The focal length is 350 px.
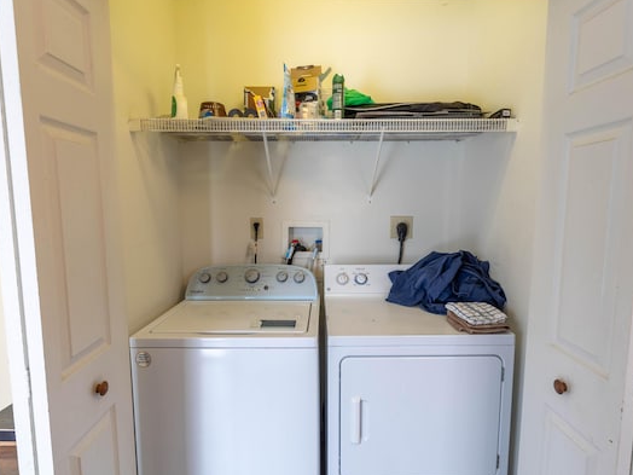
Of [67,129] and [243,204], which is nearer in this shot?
[67,129]

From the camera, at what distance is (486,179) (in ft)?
5.90

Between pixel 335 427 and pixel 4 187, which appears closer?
pixel 4 187

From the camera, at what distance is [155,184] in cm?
178

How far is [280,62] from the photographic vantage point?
2.05 metres

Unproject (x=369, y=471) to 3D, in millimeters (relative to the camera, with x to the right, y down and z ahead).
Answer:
(222, 986, 1466)

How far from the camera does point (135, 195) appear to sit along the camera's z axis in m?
1.59

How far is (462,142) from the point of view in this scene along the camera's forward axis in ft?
6.81

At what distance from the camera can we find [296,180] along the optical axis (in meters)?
2.12

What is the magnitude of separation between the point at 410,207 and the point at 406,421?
3.89 feet

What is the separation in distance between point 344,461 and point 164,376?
0.83m

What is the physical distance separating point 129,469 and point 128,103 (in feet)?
4.58

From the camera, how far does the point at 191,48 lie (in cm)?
205

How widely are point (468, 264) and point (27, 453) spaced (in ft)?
5.65

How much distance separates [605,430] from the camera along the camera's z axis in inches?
32.5

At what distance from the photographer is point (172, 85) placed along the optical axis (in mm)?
1987

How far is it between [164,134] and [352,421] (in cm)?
165

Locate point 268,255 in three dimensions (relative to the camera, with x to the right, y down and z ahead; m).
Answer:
(-0.29, 0.11, 2.16)

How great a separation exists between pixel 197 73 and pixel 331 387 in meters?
1.83

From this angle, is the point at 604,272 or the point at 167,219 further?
the point at 167,219

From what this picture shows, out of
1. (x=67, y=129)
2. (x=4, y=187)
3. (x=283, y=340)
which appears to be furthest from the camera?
(x=283, y=340)

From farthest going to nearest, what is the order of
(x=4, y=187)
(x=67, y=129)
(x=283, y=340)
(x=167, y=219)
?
(x=167, y=219) → (x=283, y=340) → (x=67, y=129) → (x=4, y=187)

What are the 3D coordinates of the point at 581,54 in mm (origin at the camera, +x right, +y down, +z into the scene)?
(708, -486, 944)
